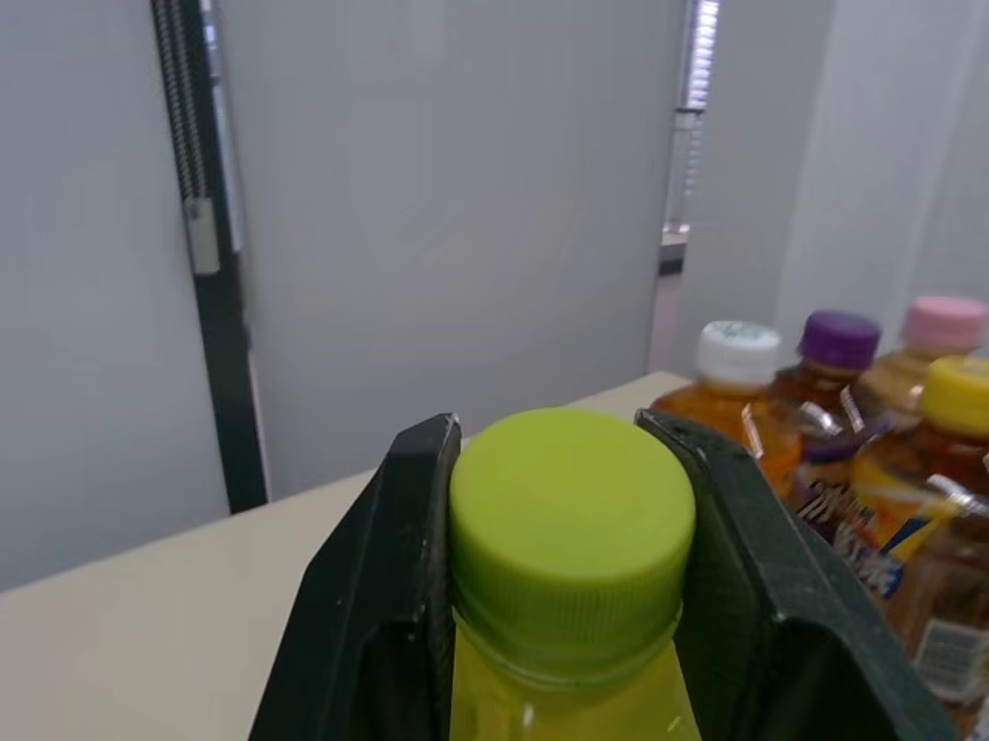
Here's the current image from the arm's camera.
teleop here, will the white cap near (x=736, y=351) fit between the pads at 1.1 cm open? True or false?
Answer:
False
